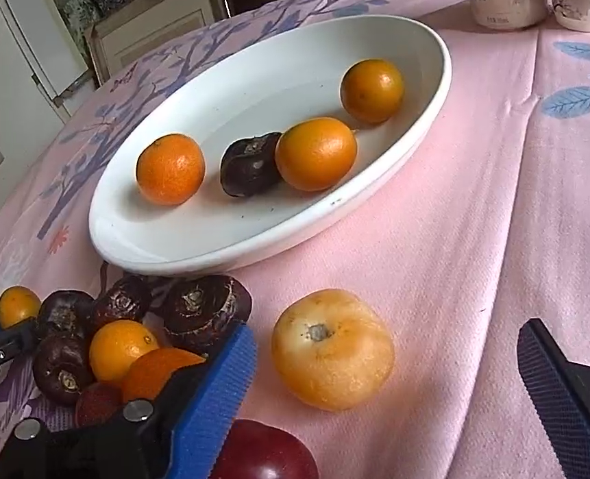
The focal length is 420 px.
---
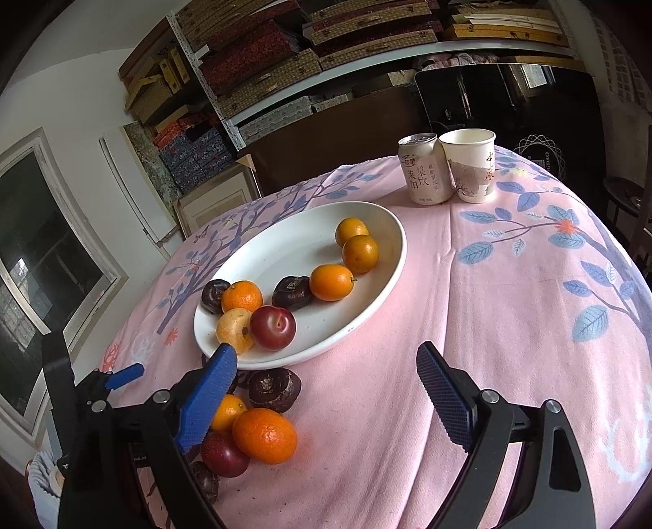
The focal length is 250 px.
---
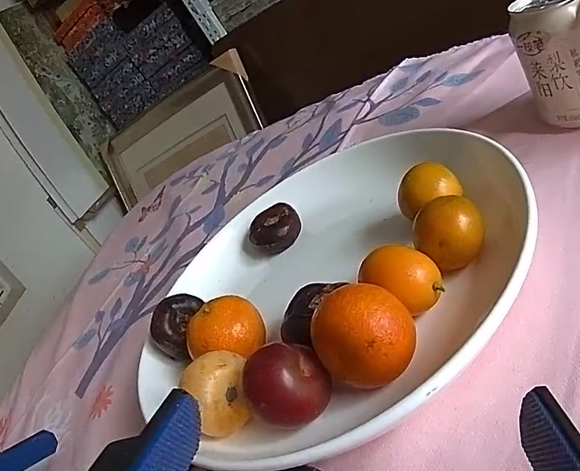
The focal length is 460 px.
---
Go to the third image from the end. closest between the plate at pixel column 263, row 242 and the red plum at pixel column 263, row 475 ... red plum
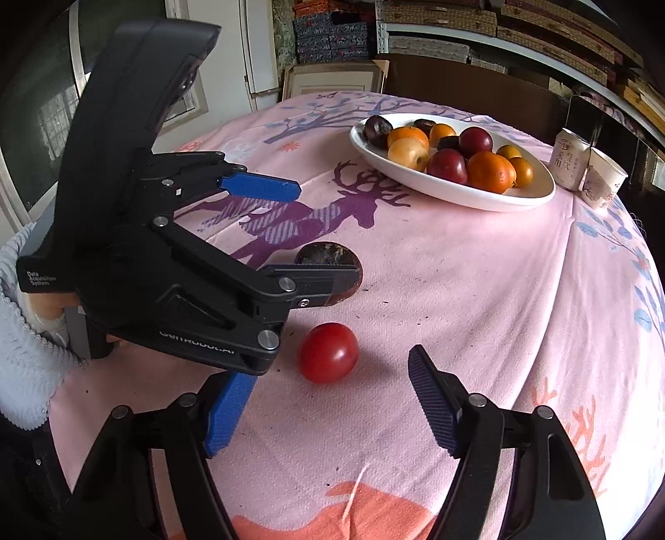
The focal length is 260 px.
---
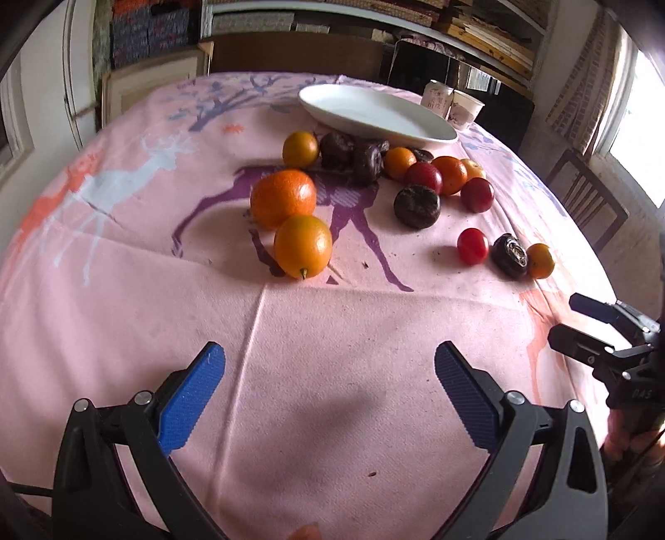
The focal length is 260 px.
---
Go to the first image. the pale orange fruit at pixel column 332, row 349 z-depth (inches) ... 5.1
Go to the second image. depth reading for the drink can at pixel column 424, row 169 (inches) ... 10.8
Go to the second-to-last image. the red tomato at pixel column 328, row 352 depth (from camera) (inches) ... 4.5
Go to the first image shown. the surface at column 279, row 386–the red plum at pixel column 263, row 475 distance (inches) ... 2.2
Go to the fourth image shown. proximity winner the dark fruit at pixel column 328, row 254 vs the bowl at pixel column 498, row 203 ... dark fruit
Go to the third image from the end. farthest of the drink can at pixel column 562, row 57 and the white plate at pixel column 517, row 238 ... drink can
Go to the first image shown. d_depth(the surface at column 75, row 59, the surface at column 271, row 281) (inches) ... 46.2
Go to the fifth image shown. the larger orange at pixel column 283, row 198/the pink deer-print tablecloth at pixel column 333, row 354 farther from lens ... larger orange
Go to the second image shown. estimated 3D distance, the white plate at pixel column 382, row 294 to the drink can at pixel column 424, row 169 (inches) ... 7.5
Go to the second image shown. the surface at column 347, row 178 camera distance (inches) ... 19.3
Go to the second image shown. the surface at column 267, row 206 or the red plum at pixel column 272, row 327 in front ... red plum at pixel column 272, row 327
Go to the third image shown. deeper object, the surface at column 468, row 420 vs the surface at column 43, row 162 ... surface at column 43, row 162
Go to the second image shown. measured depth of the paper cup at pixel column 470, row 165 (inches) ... 9.2
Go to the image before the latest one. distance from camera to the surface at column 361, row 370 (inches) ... 5.1
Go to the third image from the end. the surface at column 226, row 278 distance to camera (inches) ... 13.8
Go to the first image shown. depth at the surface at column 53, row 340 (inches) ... 7.7
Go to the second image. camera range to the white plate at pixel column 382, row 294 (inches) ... 7.1
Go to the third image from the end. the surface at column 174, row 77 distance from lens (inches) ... 56.7
